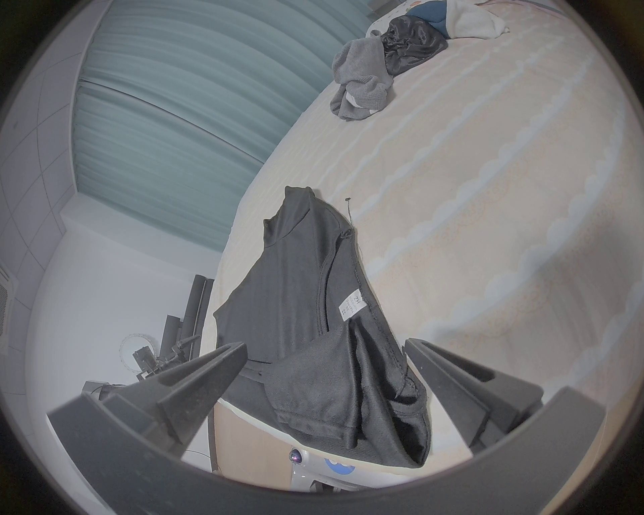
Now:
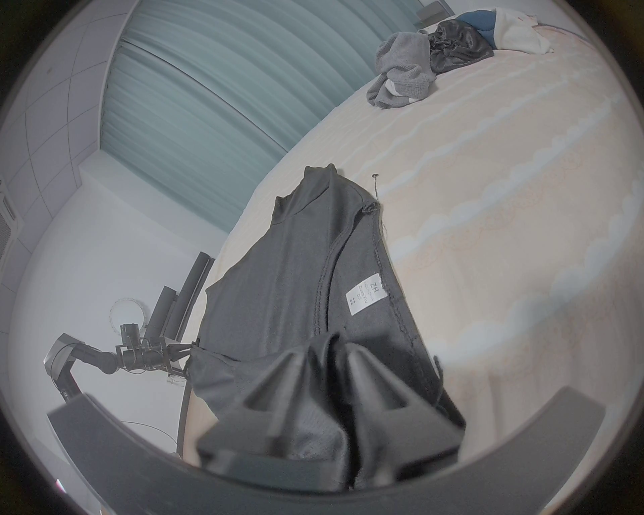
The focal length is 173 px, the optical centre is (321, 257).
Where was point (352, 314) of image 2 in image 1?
[345, 321]
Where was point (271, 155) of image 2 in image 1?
[247, 168]
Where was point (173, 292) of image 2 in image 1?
[177, 320]
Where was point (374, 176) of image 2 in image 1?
[347, 200]
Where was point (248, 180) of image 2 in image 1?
[229, 196]
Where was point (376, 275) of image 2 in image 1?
[357, 290]
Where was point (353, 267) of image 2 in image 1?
[340, 285]
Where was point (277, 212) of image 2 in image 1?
[268, 234]
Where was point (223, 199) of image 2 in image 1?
[208, 219]
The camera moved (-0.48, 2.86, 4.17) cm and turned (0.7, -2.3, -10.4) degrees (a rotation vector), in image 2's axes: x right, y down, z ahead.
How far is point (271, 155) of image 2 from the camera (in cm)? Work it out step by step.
In image 1: (247, 168)
Lens distortion: too large to triangulate
Depth: about 148.7 cm
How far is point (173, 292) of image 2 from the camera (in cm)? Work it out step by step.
In image 1: (177, 320)
Lens distortion: too large to triangulate
Depth: about 166.6 cm
